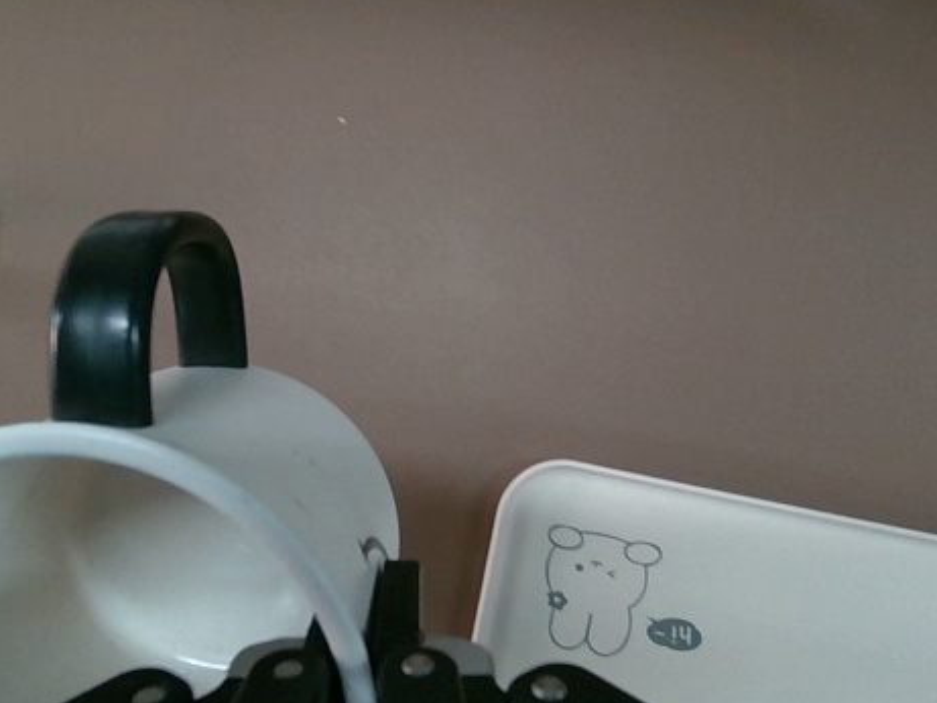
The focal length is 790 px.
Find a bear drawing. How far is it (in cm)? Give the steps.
Pixel: (596, 573)
Edges: (584, 645), (607, 535)
Apparent size = √((607 − 584)² + (645 − 535)²) = 112 px
True size ≈ 5.8 cm
Distance from the camera = focal length × true size / apparent size = 790 × 5.8 / 112 = 40.9 cm
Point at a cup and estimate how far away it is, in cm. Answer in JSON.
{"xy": [27, 576], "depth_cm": 16.6}
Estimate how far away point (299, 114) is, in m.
0.441
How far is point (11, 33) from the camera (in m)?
0.453
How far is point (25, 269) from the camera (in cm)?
44.2
